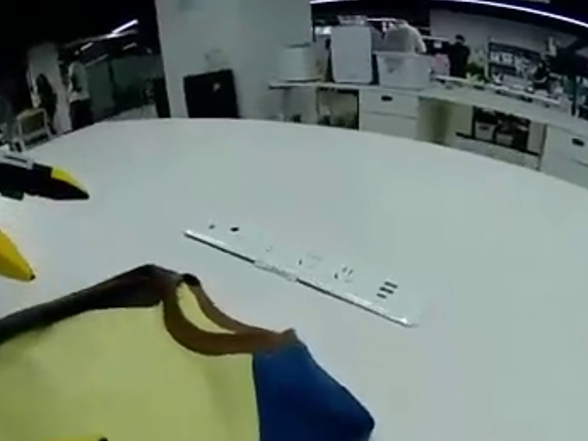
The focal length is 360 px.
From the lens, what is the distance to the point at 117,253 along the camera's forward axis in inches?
15.61

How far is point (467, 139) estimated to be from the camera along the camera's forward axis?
3.884 meters

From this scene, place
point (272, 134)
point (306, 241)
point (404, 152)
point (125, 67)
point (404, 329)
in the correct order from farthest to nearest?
point (125, 67) → point (272, 134) → point (404, 152) → point (306, 241) → point (404, 329)

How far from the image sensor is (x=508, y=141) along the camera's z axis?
3.787 metres

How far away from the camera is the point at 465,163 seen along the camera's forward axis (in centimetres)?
68.1

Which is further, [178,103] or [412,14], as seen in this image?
[412,14]

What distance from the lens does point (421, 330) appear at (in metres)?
0.268

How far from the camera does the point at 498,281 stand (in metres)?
0.324

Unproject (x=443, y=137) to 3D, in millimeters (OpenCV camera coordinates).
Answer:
(1119, -649, 2504)

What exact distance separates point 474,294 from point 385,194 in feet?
0.815

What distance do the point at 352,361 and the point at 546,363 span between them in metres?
0.165

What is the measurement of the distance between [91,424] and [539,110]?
2.741m

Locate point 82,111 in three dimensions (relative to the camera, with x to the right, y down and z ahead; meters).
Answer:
(-3.045, -1.738, 4.526)

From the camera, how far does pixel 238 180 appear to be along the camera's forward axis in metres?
0.601

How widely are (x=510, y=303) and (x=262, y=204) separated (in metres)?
0.340

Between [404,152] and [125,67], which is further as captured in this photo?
[125,67]

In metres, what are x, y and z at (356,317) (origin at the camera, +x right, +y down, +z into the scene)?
(0.053, 0.079, 0.287)

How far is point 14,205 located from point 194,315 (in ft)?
2.118

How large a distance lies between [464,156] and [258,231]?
53.9 cm

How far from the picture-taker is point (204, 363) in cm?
23.4

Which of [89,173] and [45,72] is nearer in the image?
[89,173]

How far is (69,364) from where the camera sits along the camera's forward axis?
9.07 inches

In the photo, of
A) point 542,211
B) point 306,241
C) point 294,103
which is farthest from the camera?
point 294,103
